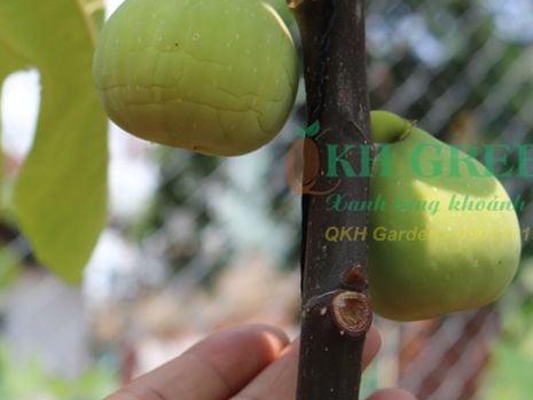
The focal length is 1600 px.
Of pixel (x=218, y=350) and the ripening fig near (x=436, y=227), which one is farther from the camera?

Pixel (x=218, y=350), I'd say.

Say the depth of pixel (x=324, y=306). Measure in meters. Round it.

I'd estimate 0.32 m.

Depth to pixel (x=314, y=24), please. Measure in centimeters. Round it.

The depth is 33 cm.

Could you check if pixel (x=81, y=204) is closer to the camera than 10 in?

no

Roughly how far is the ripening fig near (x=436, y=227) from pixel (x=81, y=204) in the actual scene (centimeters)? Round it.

Approximately 13 cm.

